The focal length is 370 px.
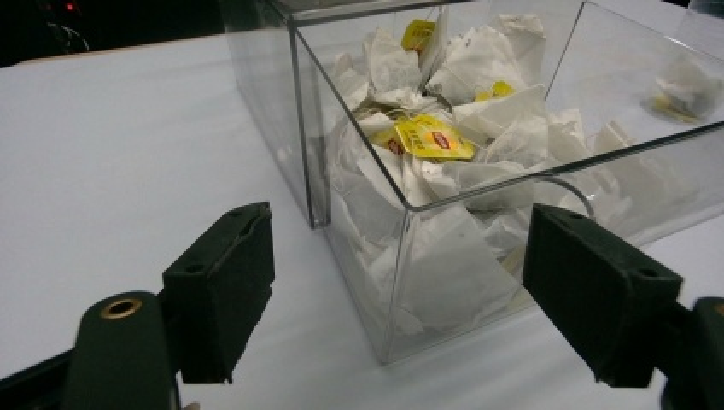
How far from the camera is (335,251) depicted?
191mm

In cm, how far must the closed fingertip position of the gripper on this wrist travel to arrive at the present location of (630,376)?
6.5

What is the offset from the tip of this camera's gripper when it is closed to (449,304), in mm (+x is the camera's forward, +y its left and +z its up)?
(13, -20, -27)

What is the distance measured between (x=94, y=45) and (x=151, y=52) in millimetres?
1503

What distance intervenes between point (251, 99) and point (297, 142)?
4.88 inches

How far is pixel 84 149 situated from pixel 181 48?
0.567ft

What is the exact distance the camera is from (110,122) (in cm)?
28.2

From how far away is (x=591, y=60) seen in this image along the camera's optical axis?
19.6 cm

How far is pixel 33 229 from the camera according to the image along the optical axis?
0.206 meters

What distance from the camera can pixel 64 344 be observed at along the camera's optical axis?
161mm

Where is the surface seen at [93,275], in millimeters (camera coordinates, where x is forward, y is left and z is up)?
(186, 136, -36)

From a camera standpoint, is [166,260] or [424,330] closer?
[424,330]

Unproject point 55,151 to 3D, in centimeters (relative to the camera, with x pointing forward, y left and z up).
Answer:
(25.6, 21.4, 3.8)

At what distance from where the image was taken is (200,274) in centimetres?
6.6

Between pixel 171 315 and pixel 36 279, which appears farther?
pixel 36 279

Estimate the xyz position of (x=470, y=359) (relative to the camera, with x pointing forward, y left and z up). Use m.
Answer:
(0.160, -0.047, -0.067)

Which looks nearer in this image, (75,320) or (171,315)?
(171,315)

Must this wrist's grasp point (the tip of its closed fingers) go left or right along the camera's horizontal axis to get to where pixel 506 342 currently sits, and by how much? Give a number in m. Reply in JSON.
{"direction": "right", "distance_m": 0.055}

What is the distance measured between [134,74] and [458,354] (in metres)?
0.358

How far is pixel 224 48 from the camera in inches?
15.03

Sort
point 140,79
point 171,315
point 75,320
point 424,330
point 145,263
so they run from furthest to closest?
1. point 140,79
2. point 145,263
3. point 75,320
4. point 424,330
5. point 171,315

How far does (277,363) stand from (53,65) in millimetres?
374

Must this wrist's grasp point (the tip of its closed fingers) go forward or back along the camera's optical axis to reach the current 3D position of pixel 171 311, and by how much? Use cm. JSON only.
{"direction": "back", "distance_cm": 4.5}

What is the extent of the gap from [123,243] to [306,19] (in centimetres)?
15.6

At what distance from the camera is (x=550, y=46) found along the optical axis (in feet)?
0.693

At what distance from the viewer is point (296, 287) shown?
184 mm

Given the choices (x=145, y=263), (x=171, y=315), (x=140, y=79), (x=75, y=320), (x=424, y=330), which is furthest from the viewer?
(x=140, y=79)
